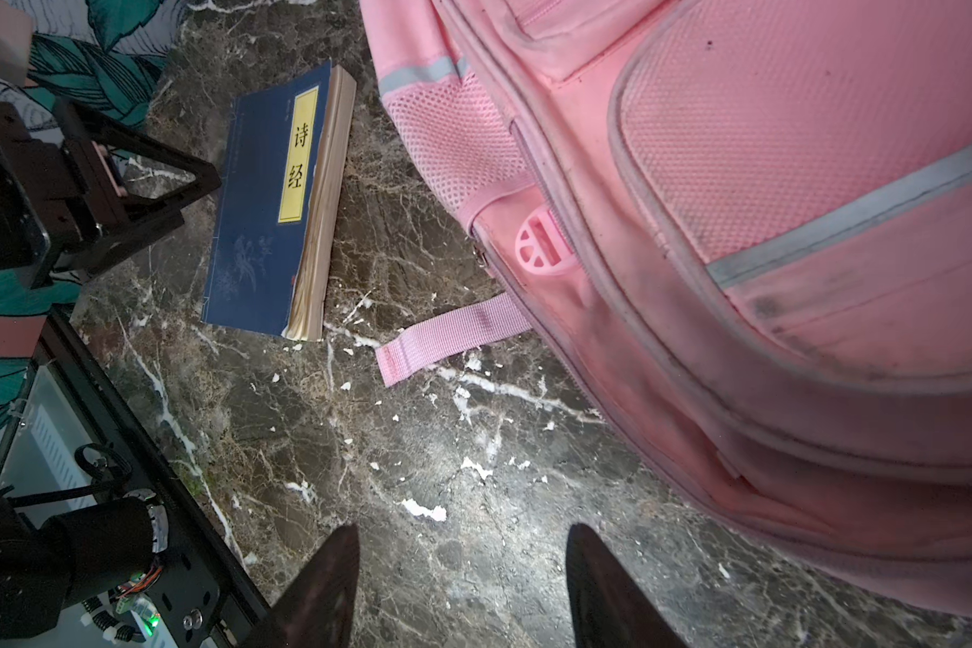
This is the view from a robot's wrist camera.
Destination is the bag at <706, 172>. Moving the book there: closer to the camera or farther from the camera?
a) closer
b) farther
Answer: a)
Which way, left or right, should the book be dragged across the image to reach the bag at <706, 172>?
a) right
b) left
Answer: a)
Relative to the blue cover at <259, 246>, which way is the bag at <706, 172> in the photo: right or left?
a) left
b) right
Answer: b)
